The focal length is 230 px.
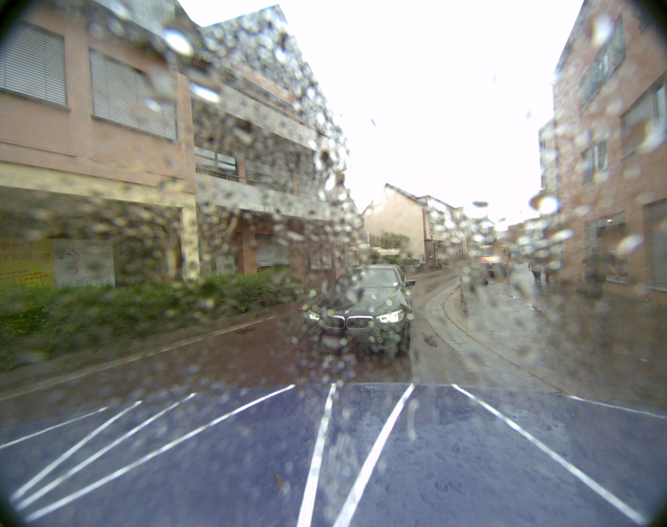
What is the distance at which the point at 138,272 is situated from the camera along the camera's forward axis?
855 centimetres

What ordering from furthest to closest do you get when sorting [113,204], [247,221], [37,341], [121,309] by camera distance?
1. [247,221]
2. [113,204]
3. [121,309]
4. [37,341]

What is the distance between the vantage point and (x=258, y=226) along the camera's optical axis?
11.1 metres

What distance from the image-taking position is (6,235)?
5893mm

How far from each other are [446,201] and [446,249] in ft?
21.6

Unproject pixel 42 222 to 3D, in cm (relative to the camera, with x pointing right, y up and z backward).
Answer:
(-789, 118, -631)

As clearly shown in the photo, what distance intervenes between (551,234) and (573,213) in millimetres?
5753

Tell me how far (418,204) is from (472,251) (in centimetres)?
2401

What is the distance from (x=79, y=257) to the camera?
6879mm

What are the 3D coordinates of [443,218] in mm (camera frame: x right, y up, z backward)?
(14655, 6378, -31534)

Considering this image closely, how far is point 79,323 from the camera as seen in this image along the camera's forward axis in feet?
12.8

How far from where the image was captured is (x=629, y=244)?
22.9ft

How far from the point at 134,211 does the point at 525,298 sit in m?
12.6

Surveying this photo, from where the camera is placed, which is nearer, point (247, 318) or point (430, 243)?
point (247, 318)

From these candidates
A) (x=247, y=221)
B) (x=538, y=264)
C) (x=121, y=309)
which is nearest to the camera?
(x=121, y=309)

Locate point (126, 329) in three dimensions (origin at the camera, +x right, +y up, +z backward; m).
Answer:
(-4.08, -1.24, -4.59)

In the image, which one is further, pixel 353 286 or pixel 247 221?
pixel 247 221

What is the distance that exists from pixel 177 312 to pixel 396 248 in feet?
79.0

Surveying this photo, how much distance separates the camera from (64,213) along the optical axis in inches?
235

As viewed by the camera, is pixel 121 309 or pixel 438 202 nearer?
pixel 121 309

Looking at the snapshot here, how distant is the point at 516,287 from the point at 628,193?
5.07m

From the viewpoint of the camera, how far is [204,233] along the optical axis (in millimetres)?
9291

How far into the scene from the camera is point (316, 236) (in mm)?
13889
